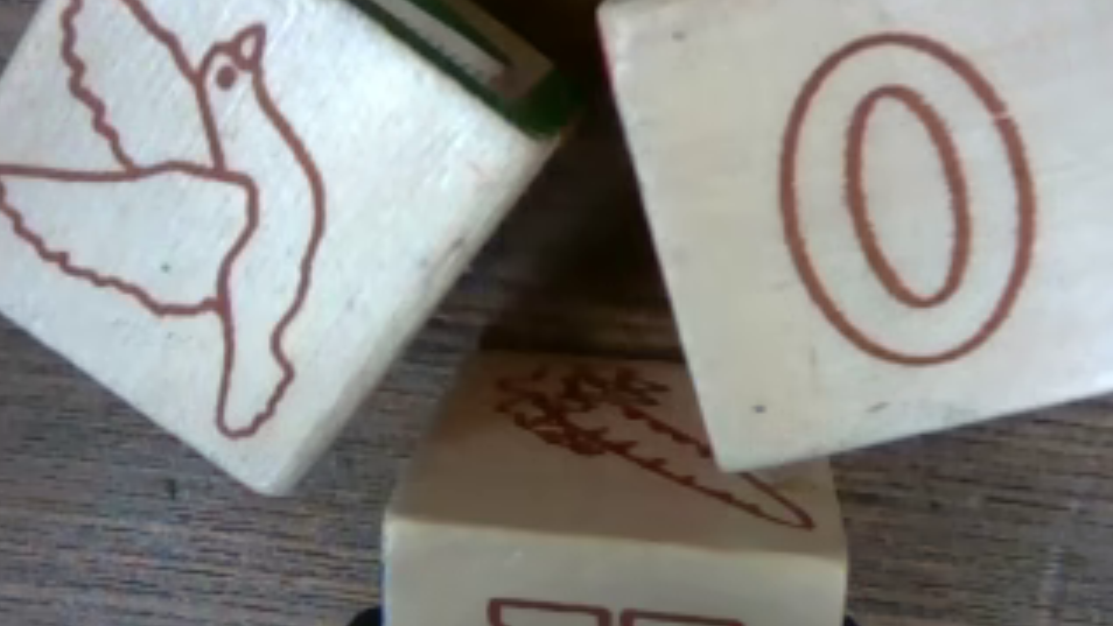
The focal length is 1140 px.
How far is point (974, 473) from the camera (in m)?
0.100
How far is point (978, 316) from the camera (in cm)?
6.5
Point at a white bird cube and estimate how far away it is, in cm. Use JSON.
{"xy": [260, 141], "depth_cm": 6.6}
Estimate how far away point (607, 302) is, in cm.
9.9
